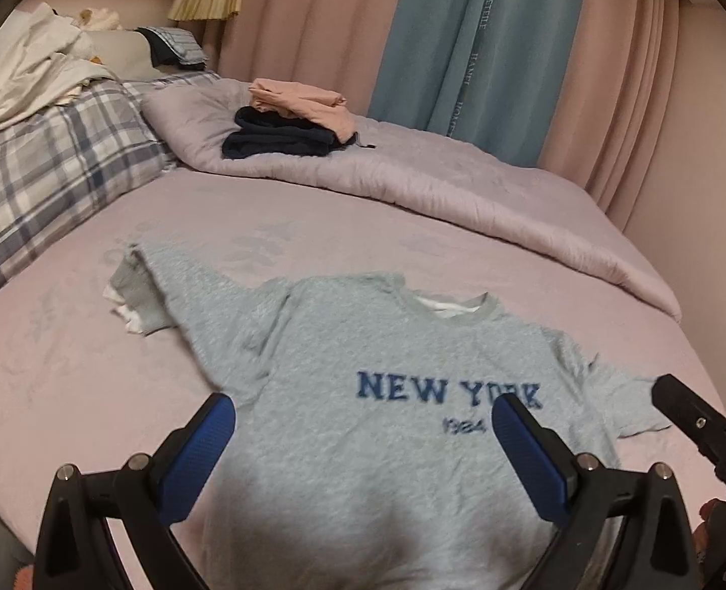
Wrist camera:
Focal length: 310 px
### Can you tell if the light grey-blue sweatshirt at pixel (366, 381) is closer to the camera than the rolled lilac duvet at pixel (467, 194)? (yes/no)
yes

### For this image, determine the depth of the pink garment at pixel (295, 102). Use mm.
576 millimetres

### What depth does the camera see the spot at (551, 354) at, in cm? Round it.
37 centimetres

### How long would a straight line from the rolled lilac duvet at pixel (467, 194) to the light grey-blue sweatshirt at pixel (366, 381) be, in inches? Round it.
20 inches

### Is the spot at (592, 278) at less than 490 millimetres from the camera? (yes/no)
no

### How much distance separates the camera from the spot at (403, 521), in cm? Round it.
18 centimetres

